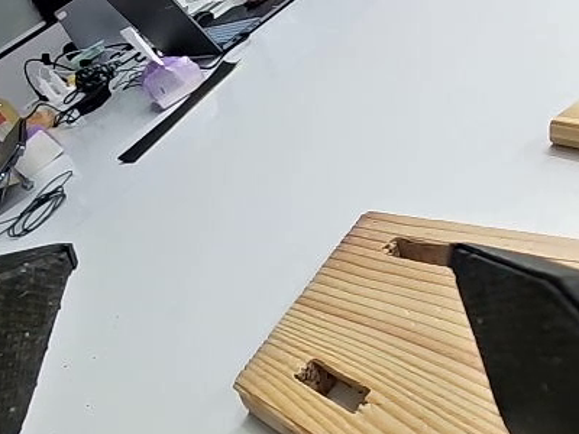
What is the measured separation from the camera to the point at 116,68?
122.6 centimetres

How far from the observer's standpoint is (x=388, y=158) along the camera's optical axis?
1.175 feet

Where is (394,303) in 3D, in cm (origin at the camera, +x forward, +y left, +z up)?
(20.9, -4.8, -4.0)

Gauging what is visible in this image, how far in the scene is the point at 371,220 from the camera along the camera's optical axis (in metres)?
0.26

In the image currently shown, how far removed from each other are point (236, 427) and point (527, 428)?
18.5cm

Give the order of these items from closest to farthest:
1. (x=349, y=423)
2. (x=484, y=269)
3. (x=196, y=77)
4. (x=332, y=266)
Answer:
(x=484, y=269) < (x=349, y=423) < (x=332, y=266) < (x=196, y=77)

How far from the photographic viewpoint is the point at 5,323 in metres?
0.07

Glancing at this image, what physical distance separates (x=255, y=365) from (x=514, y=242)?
0.13 meters

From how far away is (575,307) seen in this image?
6.6cm

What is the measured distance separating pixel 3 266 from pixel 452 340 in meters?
0.17

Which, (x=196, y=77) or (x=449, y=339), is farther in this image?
(x=196, y=77)

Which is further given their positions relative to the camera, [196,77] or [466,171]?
[196,77]

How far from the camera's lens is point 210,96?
28.36 inches

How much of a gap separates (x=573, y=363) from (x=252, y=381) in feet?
0.54

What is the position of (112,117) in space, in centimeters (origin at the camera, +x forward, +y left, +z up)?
(91.0, 38.0, 21.2)

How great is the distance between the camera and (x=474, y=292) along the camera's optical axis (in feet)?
0.30

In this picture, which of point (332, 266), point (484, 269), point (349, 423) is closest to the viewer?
point (484, 269)

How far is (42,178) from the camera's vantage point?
77.7 cm

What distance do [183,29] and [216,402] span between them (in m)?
0.80

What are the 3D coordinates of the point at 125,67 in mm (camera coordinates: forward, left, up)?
(1233, 474, 432)

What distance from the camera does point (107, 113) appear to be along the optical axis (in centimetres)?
94.8

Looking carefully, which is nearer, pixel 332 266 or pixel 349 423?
pixel 349 423

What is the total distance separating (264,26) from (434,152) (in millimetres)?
672
